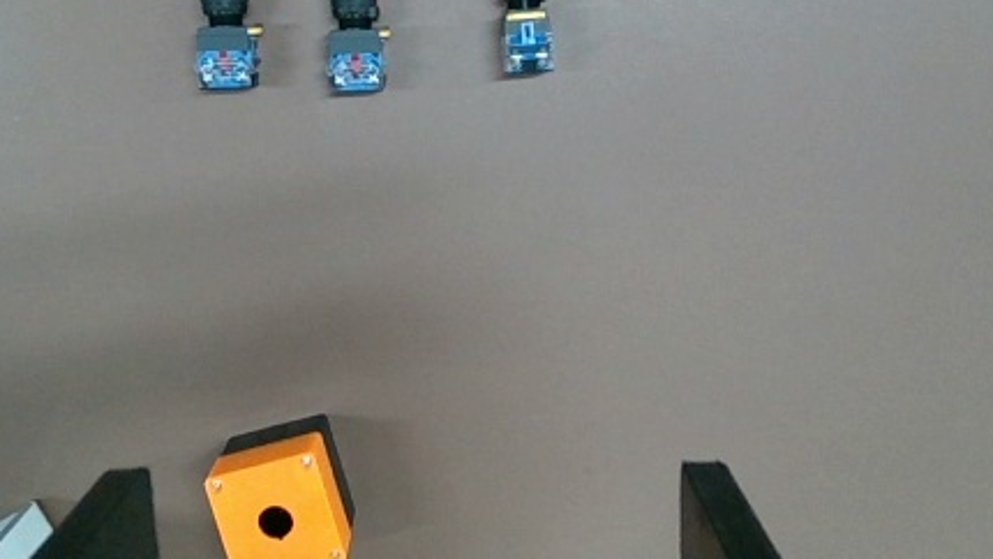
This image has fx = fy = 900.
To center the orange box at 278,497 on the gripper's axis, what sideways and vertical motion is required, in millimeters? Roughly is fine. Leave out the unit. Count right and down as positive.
[-110, 200]
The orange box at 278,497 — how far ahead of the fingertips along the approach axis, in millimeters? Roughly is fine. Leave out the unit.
377
